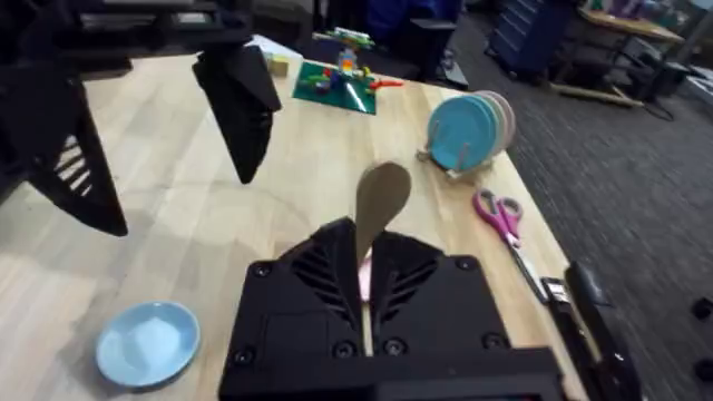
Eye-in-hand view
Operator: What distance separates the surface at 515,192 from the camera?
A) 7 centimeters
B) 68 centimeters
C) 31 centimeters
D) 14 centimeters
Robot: B
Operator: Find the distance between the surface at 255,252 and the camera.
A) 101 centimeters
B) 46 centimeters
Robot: B
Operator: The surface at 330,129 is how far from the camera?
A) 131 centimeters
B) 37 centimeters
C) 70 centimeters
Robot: C
